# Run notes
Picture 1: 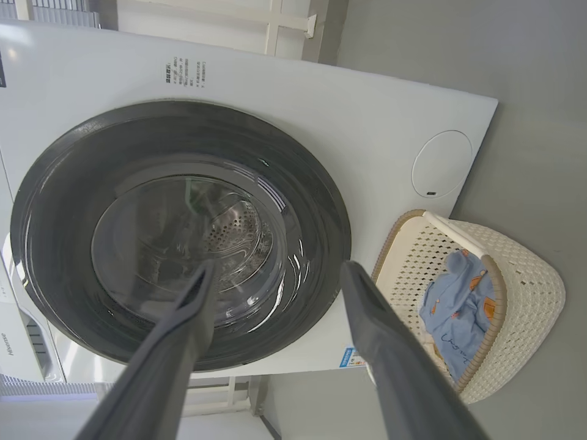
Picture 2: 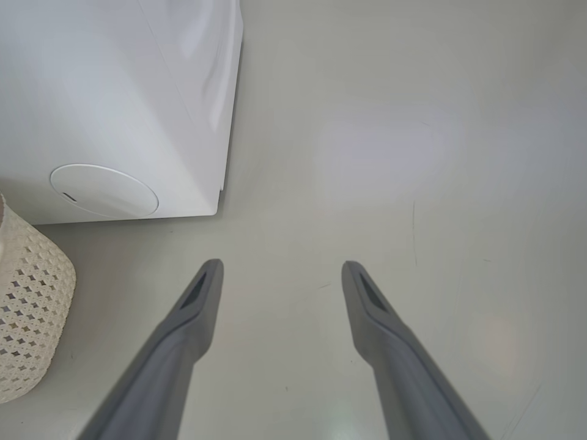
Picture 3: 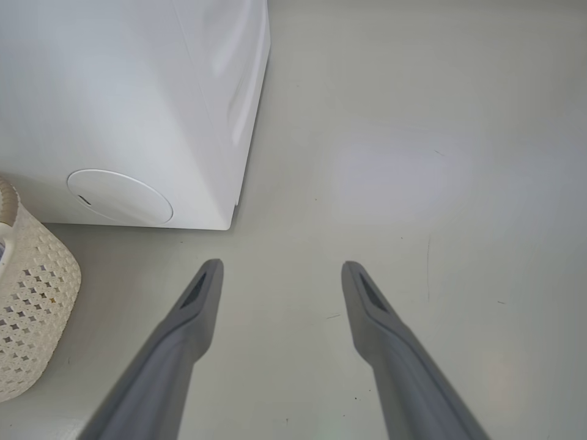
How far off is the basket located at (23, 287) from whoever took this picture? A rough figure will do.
roughly 25 cm
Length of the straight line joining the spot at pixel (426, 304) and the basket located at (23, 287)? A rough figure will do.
roughly 39 cm
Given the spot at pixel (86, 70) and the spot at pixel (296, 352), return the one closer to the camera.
the spot at pixel (86, 70)
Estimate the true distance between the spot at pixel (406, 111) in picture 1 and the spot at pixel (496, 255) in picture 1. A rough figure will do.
roughly 22 cm
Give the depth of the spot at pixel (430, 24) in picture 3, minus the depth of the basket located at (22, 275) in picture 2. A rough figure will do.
35 cm
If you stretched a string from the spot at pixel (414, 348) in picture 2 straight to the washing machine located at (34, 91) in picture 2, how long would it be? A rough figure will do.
roughly 27 cm
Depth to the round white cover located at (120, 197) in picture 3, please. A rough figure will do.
roughly 30 cm
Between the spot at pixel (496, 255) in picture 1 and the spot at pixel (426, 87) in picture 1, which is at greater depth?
the spot at pixel (426, 87) in picture 1
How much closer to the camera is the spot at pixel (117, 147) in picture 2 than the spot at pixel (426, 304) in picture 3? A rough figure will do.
8 cm
